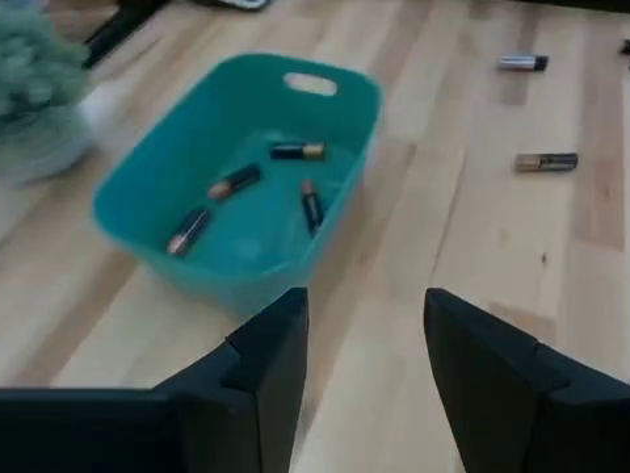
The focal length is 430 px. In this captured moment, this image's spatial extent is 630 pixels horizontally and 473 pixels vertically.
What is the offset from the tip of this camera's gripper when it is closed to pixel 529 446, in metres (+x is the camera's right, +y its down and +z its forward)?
(0.018, 0.010, -0.049)

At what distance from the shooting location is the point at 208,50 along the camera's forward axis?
521mm

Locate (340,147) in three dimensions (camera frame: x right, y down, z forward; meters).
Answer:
(0.023, -0.081, 0.389)

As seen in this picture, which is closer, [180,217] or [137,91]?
[180,217]

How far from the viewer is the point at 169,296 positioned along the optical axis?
1.072ft

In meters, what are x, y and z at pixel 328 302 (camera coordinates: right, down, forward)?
(0.010, 0.049, 0.314)

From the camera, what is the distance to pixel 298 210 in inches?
14.28

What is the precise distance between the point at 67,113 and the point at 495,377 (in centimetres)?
39.5

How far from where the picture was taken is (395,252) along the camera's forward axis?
1.098 feet

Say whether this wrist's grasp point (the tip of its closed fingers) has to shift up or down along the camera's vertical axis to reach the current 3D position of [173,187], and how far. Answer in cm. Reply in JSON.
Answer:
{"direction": "up", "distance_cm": 6.0}

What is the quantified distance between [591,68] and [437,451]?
17.20 inches

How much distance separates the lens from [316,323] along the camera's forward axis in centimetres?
30.5

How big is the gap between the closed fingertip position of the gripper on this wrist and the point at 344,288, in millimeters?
212

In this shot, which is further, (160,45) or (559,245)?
(160,45)

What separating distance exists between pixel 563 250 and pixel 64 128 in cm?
41.3

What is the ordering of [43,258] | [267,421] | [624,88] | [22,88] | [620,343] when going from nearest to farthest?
[267,421] < [620,343] < [22,88] < [43,258] < [624,88]

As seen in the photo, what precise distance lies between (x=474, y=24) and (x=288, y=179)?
1.095 ft

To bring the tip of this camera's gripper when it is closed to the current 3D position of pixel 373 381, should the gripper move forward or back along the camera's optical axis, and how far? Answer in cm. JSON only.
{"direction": "forward", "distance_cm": 16.9}

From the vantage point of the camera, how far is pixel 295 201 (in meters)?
0.369

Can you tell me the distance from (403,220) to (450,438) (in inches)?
6.64

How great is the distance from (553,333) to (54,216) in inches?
16.40

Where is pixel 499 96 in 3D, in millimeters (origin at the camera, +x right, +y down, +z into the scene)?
(192, -145, 437)

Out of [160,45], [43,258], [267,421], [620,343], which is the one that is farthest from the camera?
[160,45]

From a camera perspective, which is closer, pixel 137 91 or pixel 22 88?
pixel 22 88

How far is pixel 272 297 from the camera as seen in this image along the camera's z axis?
277 mm

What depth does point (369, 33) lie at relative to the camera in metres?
0.522

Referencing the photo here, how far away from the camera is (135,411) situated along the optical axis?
35mm
